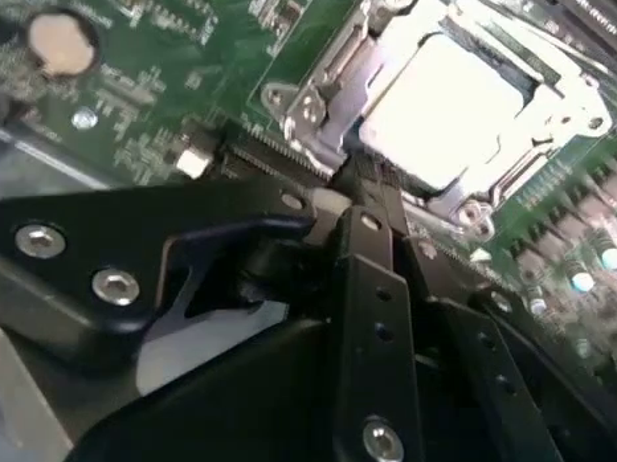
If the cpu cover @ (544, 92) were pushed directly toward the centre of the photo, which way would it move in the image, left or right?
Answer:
left
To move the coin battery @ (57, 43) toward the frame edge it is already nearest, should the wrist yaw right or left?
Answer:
right
